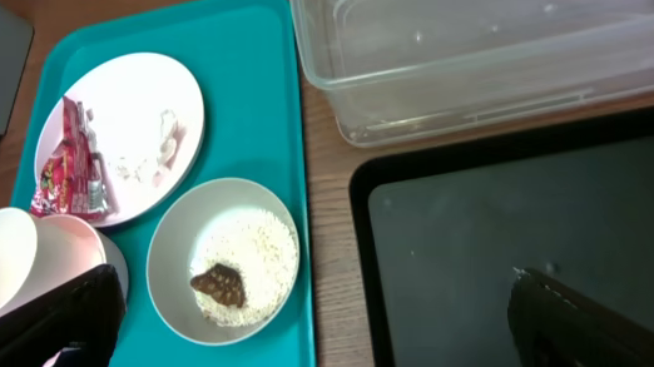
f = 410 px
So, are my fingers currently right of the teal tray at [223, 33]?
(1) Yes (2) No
(1) Yes

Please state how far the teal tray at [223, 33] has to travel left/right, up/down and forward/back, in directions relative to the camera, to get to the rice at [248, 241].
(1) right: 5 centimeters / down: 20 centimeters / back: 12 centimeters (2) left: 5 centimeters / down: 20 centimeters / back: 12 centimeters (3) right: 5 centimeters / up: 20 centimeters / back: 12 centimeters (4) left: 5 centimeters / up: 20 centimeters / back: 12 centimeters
(1) right: 5 centimeters / down: 20 centimeters / back: 12 centimeters

